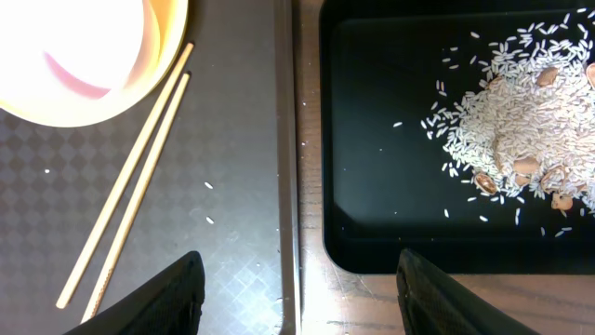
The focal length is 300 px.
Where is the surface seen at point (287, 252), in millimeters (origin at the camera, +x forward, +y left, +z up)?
(239, 5, -68)

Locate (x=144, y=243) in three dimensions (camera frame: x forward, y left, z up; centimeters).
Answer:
(24.5, 12.3, -6.3)

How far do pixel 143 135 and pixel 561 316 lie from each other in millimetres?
359

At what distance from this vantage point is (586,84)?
214 mm

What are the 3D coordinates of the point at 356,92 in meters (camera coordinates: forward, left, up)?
(0.226, -0.046, 0.055)

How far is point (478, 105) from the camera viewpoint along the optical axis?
0.220 meters

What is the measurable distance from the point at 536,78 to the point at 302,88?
0.556 ft

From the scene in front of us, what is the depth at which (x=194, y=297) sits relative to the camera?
0.295 ft

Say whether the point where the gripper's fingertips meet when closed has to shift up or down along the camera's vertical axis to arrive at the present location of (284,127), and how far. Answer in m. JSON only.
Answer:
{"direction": "up", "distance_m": 0.065}

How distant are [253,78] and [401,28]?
0.377 ft

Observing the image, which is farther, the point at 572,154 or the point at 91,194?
the point at 91,194

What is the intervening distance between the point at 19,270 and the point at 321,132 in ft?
0.912

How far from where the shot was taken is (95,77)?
0.232 m

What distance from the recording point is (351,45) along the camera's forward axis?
0.223 metres

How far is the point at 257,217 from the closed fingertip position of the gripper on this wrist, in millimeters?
146

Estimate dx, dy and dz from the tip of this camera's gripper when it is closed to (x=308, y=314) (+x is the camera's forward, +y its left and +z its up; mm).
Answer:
(151, -11, -87)

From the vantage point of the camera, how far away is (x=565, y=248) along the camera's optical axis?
22.0 cm

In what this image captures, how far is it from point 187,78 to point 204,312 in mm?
188

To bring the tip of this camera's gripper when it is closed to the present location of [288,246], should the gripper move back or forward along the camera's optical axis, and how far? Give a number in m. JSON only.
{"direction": "forward", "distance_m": 0.144}

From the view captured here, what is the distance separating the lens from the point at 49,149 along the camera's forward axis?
0.796 ft

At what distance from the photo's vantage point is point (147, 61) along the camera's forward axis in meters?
0.199

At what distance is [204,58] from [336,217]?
0.159 metres

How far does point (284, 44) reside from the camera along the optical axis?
22.5 centimetres

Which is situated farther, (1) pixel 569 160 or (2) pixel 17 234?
(2) pixel 17 234
